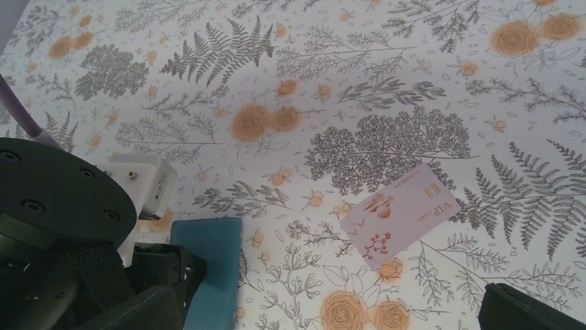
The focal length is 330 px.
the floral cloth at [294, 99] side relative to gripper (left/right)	left
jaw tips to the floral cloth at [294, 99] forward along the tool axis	29.1 cm
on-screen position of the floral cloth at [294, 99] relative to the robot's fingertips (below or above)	above
